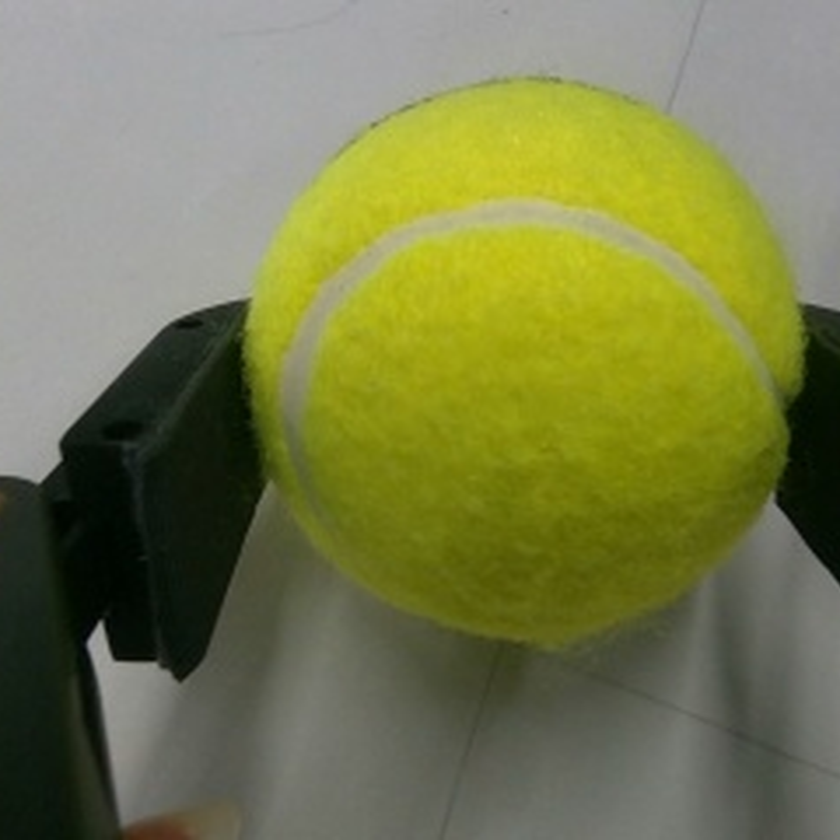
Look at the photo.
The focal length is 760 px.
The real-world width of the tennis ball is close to 54 millimetres.
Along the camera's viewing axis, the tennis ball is 64 millimetres out.
